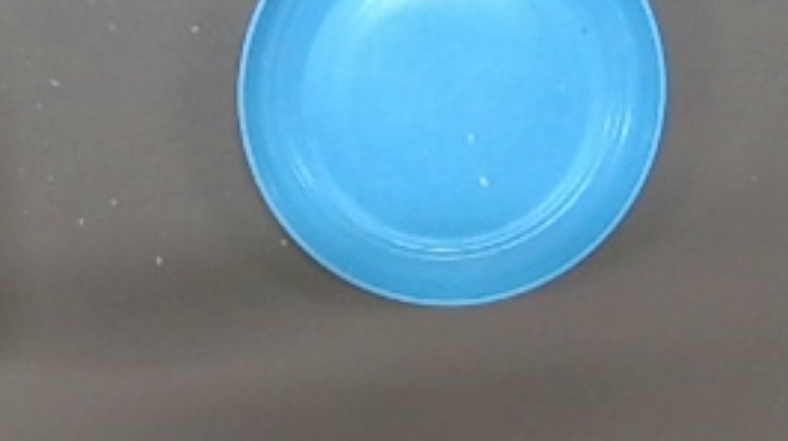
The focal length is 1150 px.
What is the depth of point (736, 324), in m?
0.582
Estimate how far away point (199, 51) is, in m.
0.549
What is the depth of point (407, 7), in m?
0.537
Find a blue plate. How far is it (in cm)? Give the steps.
Location: (451, 72)
Edges: (241, 91), (665, 91)
Span in pixels = 665 - 241 = 424 px
Real span ~ 19.7 cm
Distance = focal length * real span / span in pixels = 1150 * 19.7 / 424 = 53.4 cm
